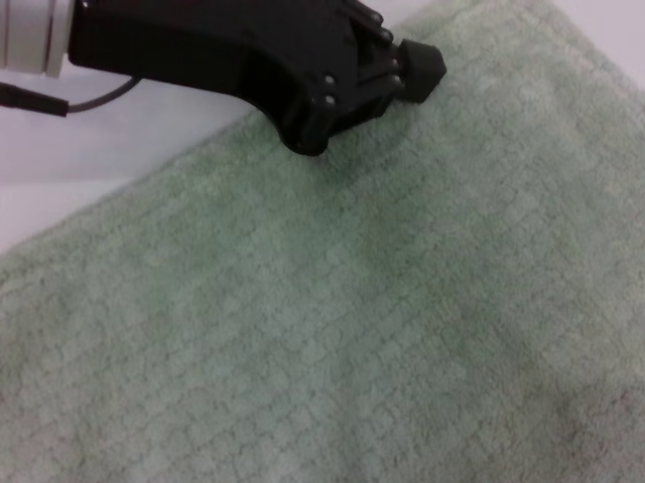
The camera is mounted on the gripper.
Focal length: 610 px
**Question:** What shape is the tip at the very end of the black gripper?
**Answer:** Blocky, with flat sides

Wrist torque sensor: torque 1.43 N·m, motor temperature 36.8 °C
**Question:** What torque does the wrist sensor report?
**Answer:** 1.43 N·m

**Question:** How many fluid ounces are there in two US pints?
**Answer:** Two US pints equal 32 US fluid ounces.

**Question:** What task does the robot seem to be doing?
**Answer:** Handling a cloth, perhaps to fold it

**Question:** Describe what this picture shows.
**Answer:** A black robotic gripper reaches in from the upper left over a pale green, textured cloth lying on a white surface.

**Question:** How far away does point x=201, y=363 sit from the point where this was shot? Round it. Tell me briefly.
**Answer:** Somewhere near 9 inches.

